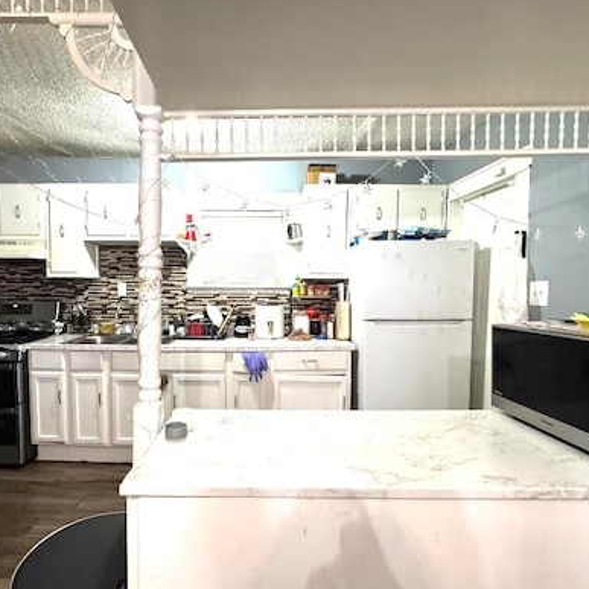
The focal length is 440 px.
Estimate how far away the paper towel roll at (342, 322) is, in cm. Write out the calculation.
Edge pixels: (342, 300), (342, 340)
Actual size ≈ 29.1 cm
Size in pixels = 340 - 300 = 40 px
Distance = focal length × actual size / size in pixels = 440 × 29.1 / 40 = 320.1 cm
